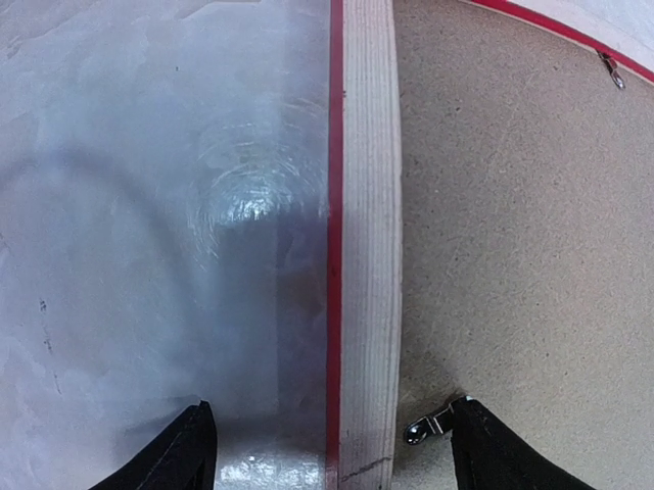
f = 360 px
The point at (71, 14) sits 0.087 m from the camera.
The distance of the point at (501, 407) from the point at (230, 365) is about 0.091 m.
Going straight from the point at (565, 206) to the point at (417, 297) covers 0.068 m.
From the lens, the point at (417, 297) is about 0.103 m away.
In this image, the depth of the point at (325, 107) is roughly 0.102 m.
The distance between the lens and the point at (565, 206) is 0.112 m.
